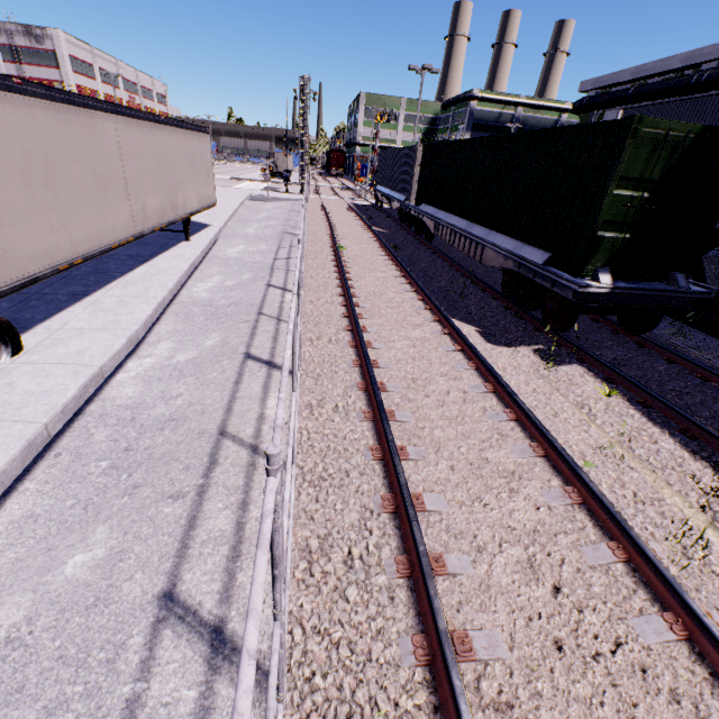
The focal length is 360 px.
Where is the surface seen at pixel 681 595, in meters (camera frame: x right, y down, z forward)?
(2.61, 1.92, 2.91)

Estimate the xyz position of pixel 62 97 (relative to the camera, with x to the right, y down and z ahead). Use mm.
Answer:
(-5198, -4589, 6289)

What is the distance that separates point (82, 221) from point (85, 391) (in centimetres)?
391

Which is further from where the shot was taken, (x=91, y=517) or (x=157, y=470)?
(x=157, y=470)

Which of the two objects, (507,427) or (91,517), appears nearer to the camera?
(91,517)

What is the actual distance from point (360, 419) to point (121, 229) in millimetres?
7579

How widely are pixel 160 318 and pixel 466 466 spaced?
7.43 meters

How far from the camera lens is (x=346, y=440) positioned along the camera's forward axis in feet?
14.7

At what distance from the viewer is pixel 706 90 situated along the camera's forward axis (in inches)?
792

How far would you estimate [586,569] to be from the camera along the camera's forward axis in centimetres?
327

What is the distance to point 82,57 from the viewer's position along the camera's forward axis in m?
52.3

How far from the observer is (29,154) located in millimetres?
5660

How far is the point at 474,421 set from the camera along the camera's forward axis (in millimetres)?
5074

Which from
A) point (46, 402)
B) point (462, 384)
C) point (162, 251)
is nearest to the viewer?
point (46, 402)

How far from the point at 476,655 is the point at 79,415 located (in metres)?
5.68

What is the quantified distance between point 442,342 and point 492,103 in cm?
6801

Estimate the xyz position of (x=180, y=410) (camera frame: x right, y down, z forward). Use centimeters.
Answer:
(-262, 75, 526)

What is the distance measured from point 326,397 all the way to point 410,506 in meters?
2.31

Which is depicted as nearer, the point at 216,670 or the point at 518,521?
the point at 216,670

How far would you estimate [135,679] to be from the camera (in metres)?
2.45

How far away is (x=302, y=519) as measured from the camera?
355 cm

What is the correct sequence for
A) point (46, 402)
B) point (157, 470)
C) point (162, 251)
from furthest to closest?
point (162, 251) > point (46, 402) > point (157, 470)

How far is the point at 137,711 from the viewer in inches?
90.9
